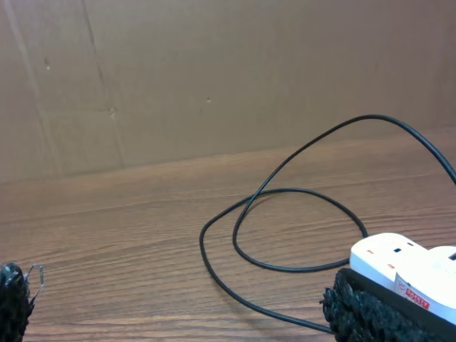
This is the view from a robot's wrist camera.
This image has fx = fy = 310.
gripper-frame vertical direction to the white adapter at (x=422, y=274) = down
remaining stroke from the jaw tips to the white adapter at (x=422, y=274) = 4.6 inches
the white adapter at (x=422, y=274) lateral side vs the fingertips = right
